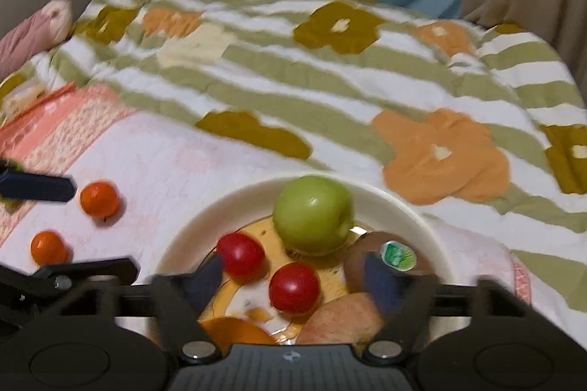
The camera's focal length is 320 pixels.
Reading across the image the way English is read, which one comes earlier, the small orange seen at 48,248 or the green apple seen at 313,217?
The small orange.

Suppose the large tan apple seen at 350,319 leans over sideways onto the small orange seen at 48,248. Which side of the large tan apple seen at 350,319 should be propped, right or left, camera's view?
Left.

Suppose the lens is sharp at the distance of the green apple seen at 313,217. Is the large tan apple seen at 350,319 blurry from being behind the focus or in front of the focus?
In front of the focus.

